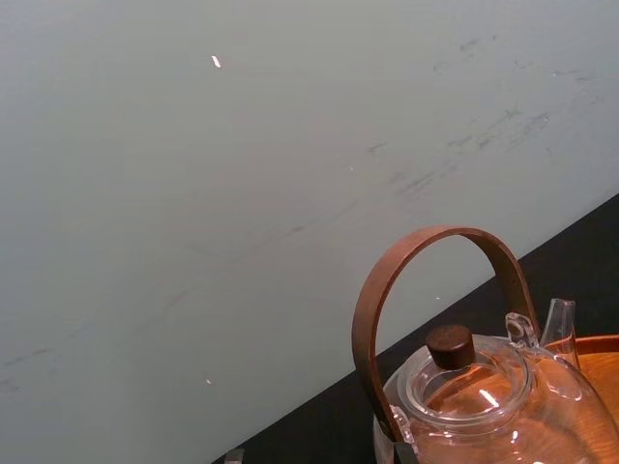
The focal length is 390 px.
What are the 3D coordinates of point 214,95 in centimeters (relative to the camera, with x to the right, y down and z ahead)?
(-9.4, -13.1, 36.4)

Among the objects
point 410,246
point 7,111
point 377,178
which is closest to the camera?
point 410,246

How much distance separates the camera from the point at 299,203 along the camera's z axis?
404 mm

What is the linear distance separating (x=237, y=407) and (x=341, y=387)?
11.8 centimetres

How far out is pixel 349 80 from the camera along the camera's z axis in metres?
0.399

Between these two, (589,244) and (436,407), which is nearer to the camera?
(436,407)

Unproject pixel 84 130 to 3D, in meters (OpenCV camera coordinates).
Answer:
(-0.204, -0.092, 0.341)

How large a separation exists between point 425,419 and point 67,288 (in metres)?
0.334

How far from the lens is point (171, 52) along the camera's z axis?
349 millimetres

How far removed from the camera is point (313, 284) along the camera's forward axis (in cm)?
42.3

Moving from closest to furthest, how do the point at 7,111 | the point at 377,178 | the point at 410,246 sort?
the point at 410,246 < the point at 7,111 < the point at 377,178

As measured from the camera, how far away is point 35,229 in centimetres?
34.4

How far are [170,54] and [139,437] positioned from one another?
15.16 inches

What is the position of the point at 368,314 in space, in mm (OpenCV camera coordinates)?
(27, 39, 182)

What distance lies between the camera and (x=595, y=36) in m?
0.482

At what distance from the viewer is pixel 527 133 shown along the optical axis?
1.570ft

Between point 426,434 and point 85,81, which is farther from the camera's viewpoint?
point 85,81

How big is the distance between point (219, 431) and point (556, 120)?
0.558m

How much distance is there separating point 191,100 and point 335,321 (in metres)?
0.277

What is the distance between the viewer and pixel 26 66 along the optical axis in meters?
0.322

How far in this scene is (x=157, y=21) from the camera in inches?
13.45

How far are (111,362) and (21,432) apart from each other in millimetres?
105

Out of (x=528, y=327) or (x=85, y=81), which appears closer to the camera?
(x=528, y=327)
